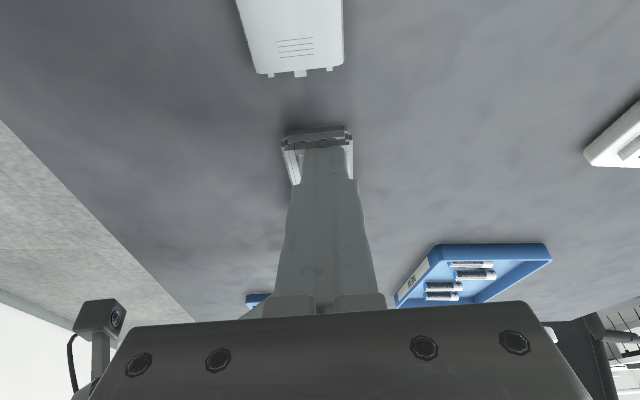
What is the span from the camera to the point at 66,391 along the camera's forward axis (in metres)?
2.836

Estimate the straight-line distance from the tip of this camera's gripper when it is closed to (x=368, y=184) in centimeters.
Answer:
5.4

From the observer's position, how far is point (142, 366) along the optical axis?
0.058m

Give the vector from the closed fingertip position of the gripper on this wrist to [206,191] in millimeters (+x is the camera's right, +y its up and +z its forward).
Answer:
(-79, -15, 42)

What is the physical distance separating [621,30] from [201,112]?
19.0cm

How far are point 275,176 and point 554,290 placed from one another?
43.3 centimetres

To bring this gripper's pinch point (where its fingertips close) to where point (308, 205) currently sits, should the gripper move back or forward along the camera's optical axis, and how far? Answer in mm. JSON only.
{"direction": "back", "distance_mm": 52}

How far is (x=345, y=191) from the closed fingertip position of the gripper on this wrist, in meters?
0.049

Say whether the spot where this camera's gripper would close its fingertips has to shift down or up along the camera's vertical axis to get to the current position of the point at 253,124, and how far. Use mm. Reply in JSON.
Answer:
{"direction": "up", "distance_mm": 19}

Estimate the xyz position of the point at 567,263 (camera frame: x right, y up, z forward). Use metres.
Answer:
(0.272, -0.070, 0.345)

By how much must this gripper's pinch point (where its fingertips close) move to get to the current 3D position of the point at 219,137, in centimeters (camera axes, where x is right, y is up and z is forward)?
(-5.8, 1.4, 0.4)

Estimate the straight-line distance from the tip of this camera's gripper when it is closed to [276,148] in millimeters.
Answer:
32

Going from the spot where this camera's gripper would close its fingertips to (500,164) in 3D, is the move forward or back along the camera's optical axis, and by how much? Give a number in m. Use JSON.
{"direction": "forward", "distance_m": 0.033}

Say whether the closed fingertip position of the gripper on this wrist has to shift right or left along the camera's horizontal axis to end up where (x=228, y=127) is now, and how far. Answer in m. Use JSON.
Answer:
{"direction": "left", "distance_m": 0.051}

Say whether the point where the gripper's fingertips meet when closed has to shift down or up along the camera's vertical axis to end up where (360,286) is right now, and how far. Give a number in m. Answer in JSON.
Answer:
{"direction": "down", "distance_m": 0.043}

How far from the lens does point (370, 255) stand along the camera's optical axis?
0.296 feet

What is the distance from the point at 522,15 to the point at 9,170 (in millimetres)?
1692

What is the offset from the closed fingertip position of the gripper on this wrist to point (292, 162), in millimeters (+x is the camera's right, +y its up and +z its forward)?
(-18, 0, 3)

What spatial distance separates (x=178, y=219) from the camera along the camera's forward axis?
0.236 m

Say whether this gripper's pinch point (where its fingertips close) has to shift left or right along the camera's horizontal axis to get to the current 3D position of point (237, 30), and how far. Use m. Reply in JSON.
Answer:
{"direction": "left", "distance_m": 0.036}
